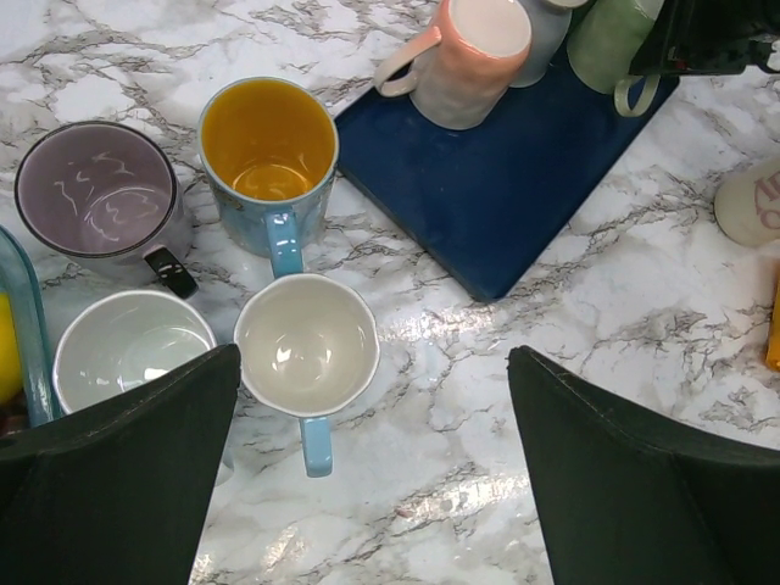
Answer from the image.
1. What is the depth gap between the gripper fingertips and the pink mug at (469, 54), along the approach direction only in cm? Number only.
30.0
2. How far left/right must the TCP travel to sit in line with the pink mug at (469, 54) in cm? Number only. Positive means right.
6.6
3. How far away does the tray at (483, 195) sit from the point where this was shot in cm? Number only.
44.4
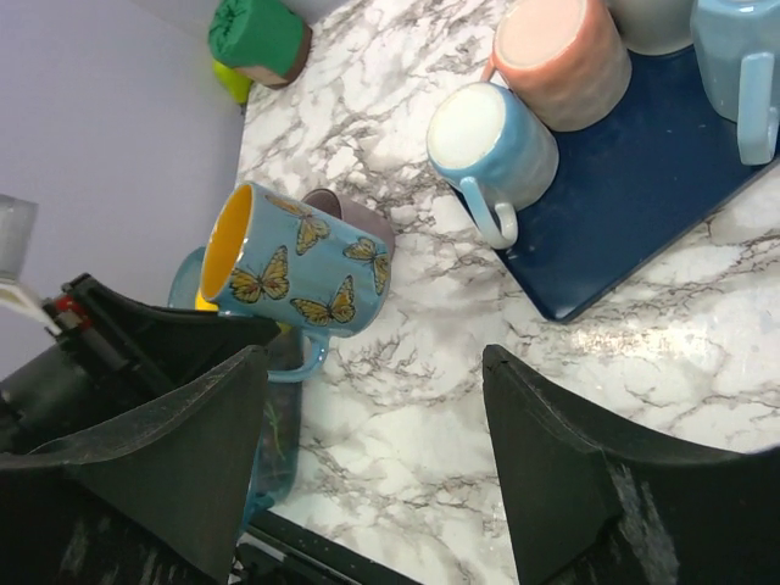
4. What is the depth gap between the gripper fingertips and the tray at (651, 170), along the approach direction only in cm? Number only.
22.9
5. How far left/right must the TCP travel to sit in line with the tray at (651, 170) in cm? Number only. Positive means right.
20.8
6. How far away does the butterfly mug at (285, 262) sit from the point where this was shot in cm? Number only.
30.0
